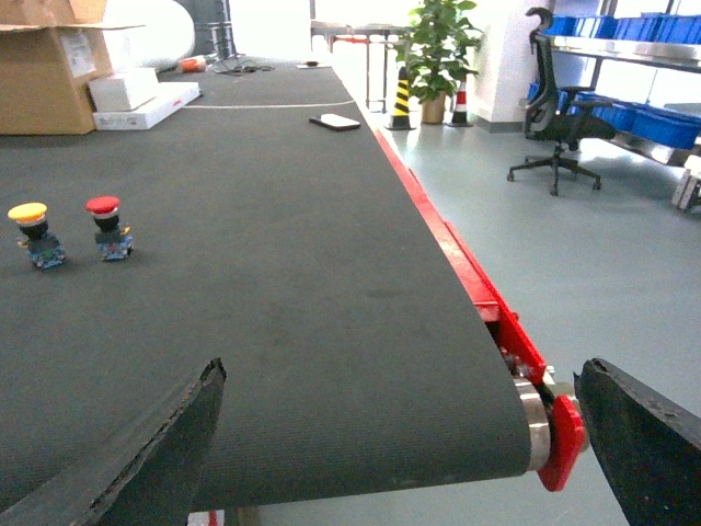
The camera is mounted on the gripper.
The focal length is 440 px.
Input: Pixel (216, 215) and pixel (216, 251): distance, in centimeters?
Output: Approximately 13.3 centimeters.
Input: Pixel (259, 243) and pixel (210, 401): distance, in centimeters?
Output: Approximately 55.6 centimeters.
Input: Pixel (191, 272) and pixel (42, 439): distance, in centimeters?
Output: Approximately 25.3 centimeters.
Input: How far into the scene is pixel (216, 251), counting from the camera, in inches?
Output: Roughly 24.1 inches from the viewpoint.
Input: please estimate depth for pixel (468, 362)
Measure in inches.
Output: 16.7 inches, roughly.
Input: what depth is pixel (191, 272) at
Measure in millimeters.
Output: Estimated at 560 millimeters.
